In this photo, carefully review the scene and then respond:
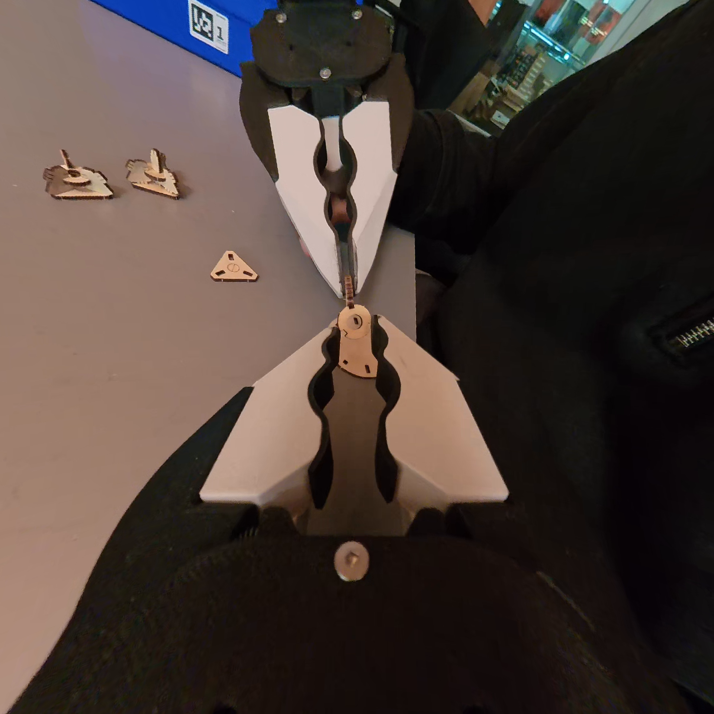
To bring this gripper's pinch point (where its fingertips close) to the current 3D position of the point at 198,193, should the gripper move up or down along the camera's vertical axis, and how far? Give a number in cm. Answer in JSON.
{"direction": "up", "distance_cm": 11.2}

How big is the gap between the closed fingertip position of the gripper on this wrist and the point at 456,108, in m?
4.433

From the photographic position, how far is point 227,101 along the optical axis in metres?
0.322

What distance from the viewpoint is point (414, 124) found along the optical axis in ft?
0.872

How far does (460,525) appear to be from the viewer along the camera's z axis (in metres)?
0.061

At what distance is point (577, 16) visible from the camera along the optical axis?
11.548ft

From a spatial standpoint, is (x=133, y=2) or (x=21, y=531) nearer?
(x=21, y=531)

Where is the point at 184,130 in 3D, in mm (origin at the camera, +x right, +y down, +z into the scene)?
(-154, -202, 268)

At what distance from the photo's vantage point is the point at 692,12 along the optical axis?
0.186 m

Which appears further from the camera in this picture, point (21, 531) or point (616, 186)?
point (616, 186)

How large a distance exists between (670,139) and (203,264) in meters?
0.289

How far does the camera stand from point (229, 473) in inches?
2.69

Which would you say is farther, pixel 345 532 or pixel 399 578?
pixel 345 532

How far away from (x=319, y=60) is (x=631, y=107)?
19.8 cm

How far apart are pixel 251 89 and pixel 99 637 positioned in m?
0.212

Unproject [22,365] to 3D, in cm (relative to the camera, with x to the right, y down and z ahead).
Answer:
(-15.0, 0.4, 13.4)

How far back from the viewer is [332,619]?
0.144 ft

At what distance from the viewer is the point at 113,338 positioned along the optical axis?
0.509ft

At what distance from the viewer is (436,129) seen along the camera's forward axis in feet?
0.911

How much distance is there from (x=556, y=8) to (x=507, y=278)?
18.855 ft

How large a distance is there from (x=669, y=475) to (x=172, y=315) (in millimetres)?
271

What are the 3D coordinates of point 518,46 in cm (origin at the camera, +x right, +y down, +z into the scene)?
(201.5, -386.6, 372.7)

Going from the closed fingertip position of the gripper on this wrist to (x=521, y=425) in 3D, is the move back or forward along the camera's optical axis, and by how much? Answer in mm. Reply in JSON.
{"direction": "forward", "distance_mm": 52}

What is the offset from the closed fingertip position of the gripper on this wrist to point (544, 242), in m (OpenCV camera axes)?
(0.145, -0.074, 0.079)

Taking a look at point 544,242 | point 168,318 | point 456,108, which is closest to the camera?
point 168,318

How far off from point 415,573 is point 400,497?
24 mm

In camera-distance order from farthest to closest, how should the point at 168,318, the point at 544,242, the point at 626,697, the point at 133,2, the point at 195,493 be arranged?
1. the point at 133,2
2. the point at 544,242
3. the point at 168,318
4. the point at 195,493
5. the point at 626,697
